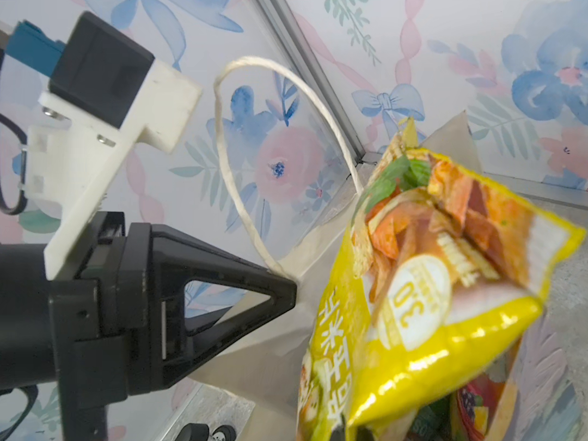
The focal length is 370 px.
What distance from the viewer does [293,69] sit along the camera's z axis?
2.046ft

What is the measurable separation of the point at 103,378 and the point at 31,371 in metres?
0.036

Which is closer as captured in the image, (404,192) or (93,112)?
(404,192)

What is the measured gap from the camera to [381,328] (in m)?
0.085

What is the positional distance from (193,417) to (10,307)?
18.03 inches

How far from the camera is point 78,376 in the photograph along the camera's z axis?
144 millimetres

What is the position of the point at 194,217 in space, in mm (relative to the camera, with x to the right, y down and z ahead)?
(-145, -2, 592)

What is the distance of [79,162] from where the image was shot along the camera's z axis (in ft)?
0.548

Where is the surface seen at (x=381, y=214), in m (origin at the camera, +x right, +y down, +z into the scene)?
(0.030, -0.002, 0.119)

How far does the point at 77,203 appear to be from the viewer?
0.514 feet

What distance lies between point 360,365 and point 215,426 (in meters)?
0.498

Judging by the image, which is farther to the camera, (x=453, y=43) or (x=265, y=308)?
(x=453, y=43)

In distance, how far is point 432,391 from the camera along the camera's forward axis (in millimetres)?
72

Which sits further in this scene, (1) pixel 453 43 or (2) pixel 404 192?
(1) pixel 453 43

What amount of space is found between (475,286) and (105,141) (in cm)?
14.9

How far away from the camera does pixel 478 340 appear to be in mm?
66

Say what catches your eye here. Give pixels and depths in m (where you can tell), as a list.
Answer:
- yellow packet [423,310]: 0.076 m
- paper bag [537,394]

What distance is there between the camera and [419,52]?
0.457 m
